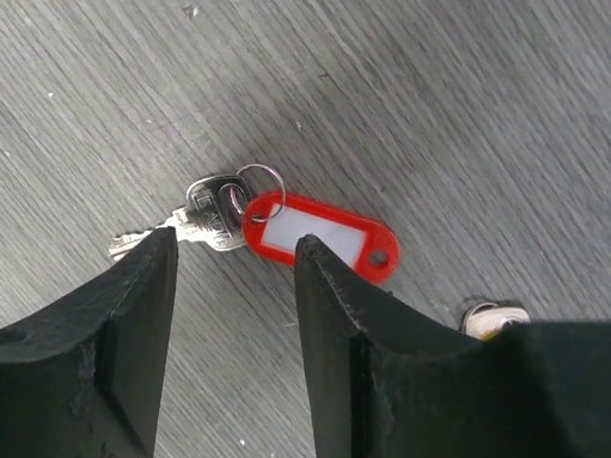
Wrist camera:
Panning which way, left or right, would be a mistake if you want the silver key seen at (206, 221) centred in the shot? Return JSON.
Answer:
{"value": "right"}
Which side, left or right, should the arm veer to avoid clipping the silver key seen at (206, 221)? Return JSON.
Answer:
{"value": "right"}
